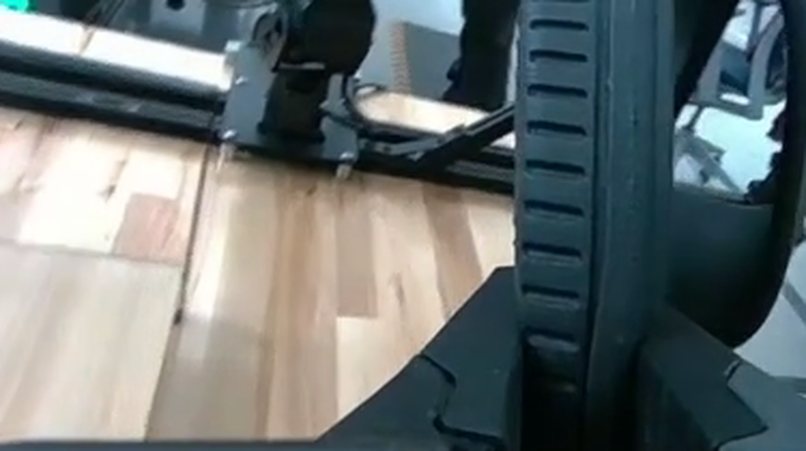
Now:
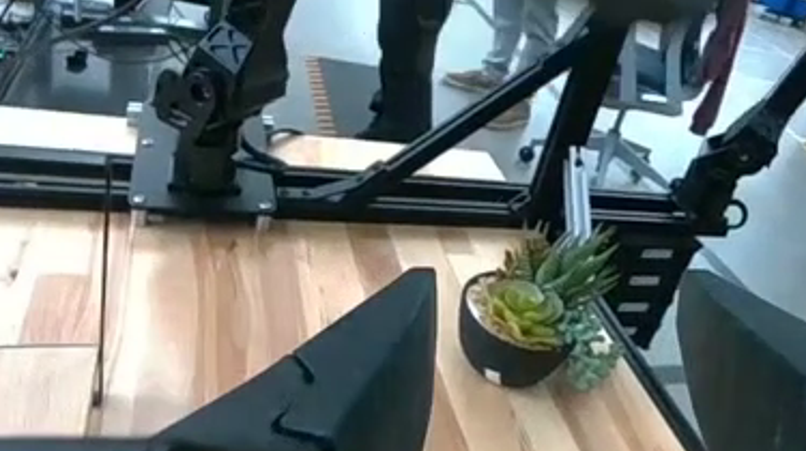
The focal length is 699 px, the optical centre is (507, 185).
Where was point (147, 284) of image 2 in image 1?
[230, 215]
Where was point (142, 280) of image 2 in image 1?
[226, 211]
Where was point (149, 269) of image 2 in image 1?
[233, 202]
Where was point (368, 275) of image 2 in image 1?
[438, 235]
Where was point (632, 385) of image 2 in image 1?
hidden
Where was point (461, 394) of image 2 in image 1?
hidden
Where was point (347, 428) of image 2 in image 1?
on the gripper
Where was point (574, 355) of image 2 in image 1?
hidden
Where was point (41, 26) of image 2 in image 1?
out of view
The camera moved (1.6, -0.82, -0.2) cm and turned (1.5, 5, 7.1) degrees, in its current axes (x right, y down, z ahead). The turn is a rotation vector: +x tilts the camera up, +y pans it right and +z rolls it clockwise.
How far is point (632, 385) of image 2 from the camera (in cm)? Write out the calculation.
Same point in image 1: hidden, so can't triangulate
Depth ≈ 62.9 cm
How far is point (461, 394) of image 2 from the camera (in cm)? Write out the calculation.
Same point in image 1: hidden, so can't triangulate
Depth ≈ 56.2 cm
